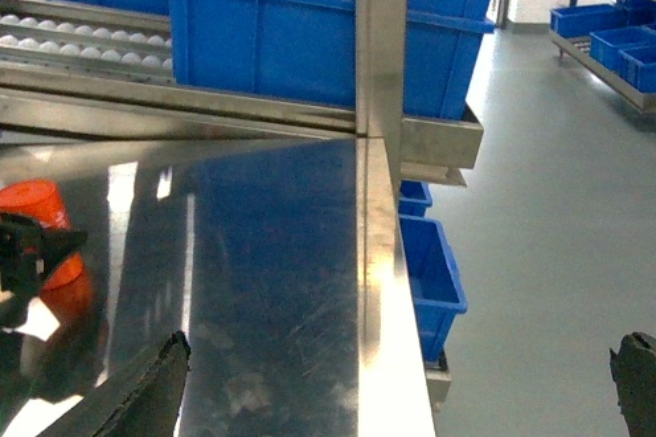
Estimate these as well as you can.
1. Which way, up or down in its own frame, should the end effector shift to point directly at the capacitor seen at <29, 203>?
down
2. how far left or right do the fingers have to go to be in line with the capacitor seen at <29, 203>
266 mm left
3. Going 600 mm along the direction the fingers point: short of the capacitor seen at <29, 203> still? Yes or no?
no
